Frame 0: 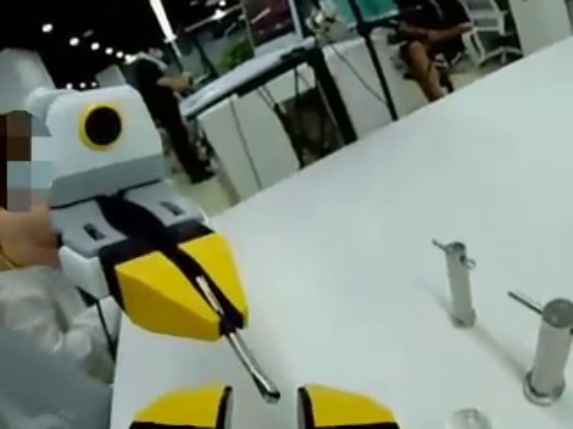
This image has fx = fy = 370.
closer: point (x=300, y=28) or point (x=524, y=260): point (x=524, y=260)
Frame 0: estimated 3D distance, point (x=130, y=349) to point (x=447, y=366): 30.4 centimetres
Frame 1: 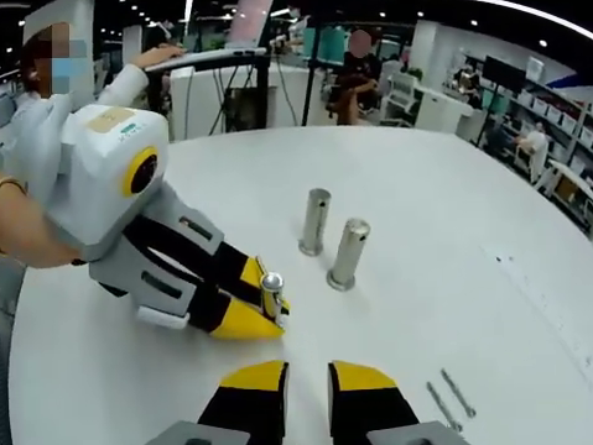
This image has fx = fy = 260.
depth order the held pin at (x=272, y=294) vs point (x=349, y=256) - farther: point (x=349, y=256)
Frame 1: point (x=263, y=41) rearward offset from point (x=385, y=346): 29.0 centimetres
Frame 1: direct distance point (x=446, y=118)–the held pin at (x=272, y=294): 344.8 centimetres
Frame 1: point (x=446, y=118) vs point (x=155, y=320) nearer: point (x=155, y=320)
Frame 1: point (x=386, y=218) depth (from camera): 32.6 centimetres
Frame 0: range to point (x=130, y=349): 34.7 centimetres
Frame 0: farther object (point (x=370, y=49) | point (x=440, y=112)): point (x=370, y=49)
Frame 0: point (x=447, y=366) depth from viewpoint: 20.4 centimetres
